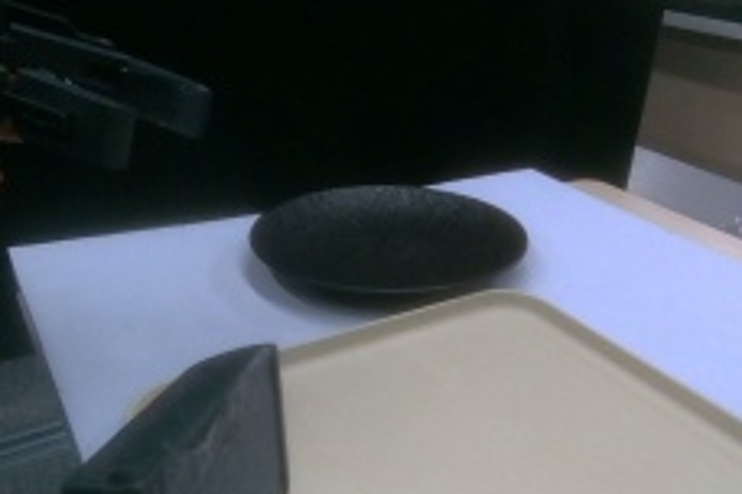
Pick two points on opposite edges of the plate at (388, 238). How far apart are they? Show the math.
Real span ≈ 20.3 cm
Edge pixels: (252, 245), (525, 245)
Span in pixels = 525 − 252 = 273 px
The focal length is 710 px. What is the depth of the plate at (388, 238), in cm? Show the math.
Distance = focal length × real span ÷ span in pixels = 710 × 20.3 ÷ 273 = 52.8 cm
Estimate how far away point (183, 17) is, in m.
0.753
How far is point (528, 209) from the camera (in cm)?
66.3
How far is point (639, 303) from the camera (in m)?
0.514
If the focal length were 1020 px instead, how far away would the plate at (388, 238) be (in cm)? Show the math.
Distance = focal length × real span ÷ span in pixels = 1020 × 20.3 ÷ 273 = 75.8 cm
